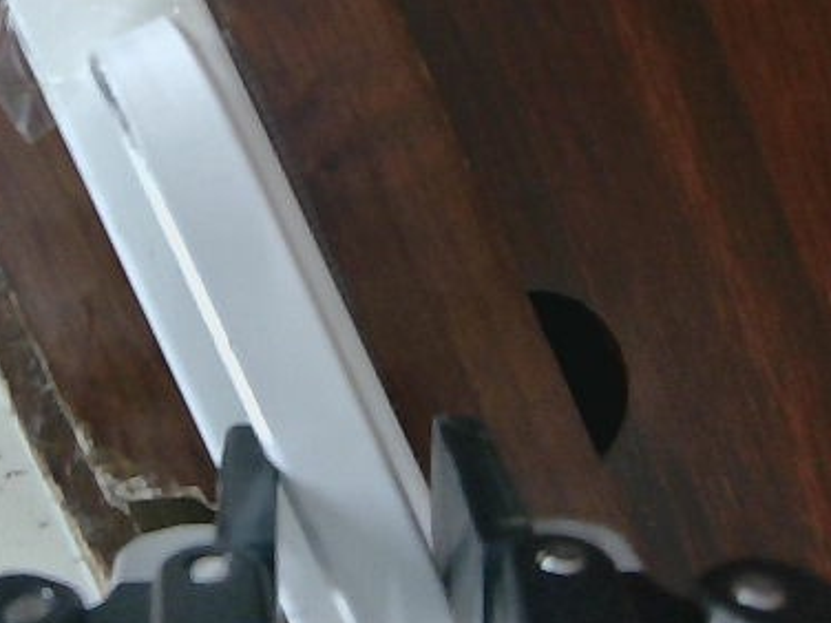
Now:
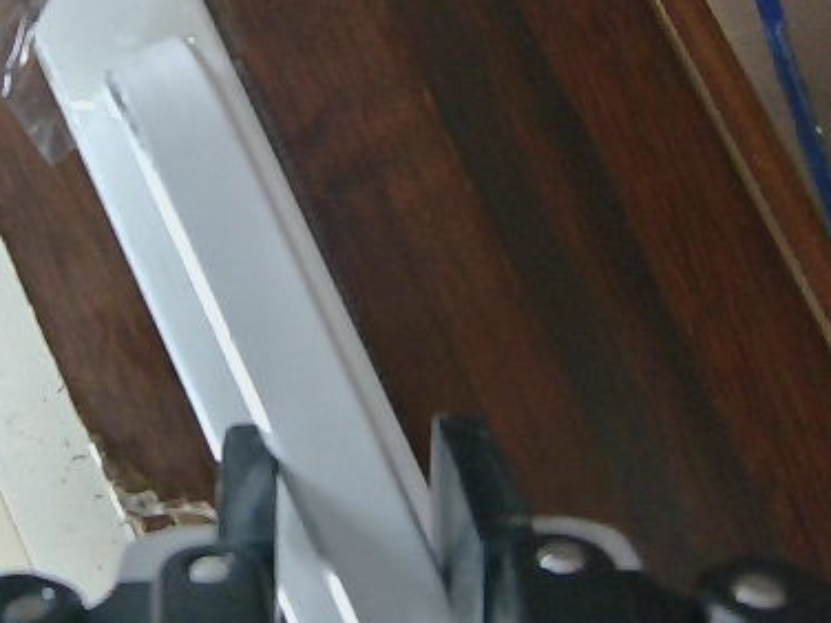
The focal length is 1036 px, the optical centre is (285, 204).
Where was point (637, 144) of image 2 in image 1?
[778, 48]
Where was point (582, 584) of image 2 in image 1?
on the gripper
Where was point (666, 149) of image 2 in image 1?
[815, 55]
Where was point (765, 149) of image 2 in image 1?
out of view
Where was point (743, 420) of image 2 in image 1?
out of view
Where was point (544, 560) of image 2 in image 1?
on the gripper
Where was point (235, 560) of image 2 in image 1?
on the gripper
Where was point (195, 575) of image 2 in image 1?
on the gripper
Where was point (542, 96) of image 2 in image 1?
out of view
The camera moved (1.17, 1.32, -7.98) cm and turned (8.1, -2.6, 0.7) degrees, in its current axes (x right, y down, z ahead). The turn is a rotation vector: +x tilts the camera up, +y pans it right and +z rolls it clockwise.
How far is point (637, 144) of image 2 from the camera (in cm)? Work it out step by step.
In image 1: (778, 48)
Lens distortion: small
Corrected for the turn = (778, 48) rotated by (-8.1, 2.6, -0.7) degrees = (830, 187)
Parallax in x = 830 - 637 = 193 px
Pixels from centre = 830 - 285 = 545 px
Depth = (focal length × move right - pixels from centre × move ahead) / parallax = (1036 × 1.17 - 545 × (-7.98)) / 193 = (1212.12 - (-4349.1)) / 193 = 5561.22 / 193 = 28.8 cm
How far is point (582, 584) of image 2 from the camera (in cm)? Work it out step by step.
In image 1: it moves with the camera, so can't triangulate
Depth ≈ 10.4 cm
